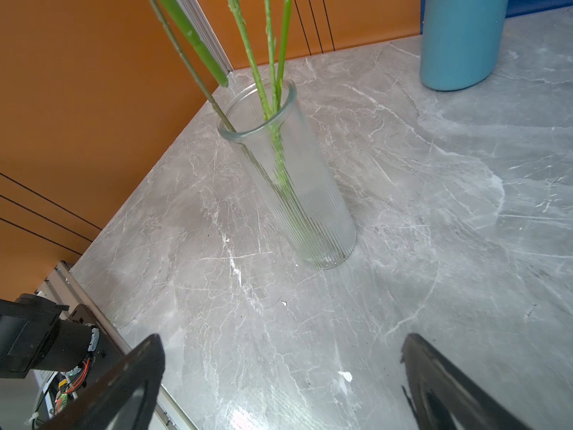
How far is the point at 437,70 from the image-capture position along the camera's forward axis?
36.1cm

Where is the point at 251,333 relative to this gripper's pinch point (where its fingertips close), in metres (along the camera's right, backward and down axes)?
(-0.042, -0.210, 0.091)

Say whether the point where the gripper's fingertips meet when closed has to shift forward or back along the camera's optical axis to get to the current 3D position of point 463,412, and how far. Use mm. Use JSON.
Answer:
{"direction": "back", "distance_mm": 30}

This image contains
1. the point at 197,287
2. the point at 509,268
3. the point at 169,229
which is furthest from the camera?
the point at 169,229

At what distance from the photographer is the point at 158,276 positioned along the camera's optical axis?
0.427 meters

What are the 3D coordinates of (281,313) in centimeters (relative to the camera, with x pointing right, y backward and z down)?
(-0.6, -30.3, 11.4)

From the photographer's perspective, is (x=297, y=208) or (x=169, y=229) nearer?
(x=297, y=208)

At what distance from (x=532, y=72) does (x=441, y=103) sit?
0.113 meters

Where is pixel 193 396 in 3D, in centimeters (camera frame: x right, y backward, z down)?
(-11.2, -29.5, 20.4)

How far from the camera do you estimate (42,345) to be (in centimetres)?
32.2

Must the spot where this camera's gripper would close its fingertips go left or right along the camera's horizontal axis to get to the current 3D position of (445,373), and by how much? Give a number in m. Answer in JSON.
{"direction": "right", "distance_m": 0.049}

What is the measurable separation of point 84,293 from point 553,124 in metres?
0.796

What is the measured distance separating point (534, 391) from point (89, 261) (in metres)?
0.727

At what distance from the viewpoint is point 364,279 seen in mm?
284

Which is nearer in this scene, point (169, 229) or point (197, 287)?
point (197, 287)

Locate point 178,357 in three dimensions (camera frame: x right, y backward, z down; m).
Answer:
(-0.146, -0.329, 0.180)

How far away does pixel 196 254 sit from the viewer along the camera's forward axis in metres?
0.417

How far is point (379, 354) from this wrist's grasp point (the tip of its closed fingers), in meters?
0.191

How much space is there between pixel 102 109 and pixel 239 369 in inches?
26.20

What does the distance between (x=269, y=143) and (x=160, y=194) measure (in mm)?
482

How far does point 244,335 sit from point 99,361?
0.820ft

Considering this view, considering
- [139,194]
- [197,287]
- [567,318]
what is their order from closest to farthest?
[567,318] < [197,287] < [139,194]

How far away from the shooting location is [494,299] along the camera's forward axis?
229 mm

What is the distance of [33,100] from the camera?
0.502 m

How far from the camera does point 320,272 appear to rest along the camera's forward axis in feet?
1.016

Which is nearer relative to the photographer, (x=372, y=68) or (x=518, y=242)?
(x=518, y=242)

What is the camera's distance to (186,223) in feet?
1.550
